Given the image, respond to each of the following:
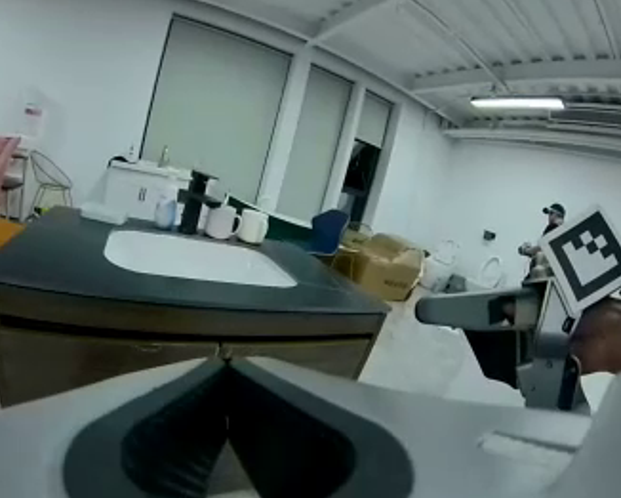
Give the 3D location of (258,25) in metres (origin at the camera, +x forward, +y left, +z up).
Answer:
(2.920, 0.490, 2.740)

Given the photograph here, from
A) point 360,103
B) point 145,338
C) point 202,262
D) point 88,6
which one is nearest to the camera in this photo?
point 145,338

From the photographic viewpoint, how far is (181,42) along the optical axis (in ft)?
8.501

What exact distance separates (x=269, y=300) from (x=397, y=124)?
4.593 metres

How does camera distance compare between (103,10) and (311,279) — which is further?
(103,10)

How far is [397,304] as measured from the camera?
3402mm

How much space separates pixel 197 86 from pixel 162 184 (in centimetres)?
135.8

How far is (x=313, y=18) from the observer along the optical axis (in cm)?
291.8

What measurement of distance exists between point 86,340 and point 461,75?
4.570 m

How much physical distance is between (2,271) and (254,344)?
1.457 feet

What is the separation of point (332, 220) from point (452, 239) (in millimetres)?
3247

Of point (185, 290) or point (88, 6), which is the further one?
point (88, 6)

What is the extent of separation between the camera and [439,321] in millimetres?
272

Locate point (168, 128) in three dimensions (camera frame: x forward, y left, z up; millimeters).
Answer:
(2817, 1568, 1385)

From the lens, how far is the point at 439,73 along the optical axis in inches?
145.58

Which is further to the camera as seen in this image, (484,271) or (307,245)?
(484,271)

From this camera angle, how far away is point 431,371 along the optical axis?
2116 millimetres

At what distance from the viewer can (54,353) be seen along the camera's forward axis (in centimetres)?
32.3

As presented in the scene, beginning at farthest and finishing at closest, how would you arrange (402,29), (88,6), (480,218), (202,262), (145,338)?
(480,218)
(402,29)
(88,6)
(202,262)
(145,338)

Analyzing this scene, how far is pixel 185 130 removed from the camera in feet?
9.629

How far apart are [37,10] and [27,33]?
287 millimetres

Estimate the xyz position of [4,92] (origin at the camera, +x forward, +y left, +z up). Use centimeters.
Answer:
(156.8, 298.5, 158.8)

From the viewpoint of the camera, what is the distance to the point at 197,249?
0.719 m
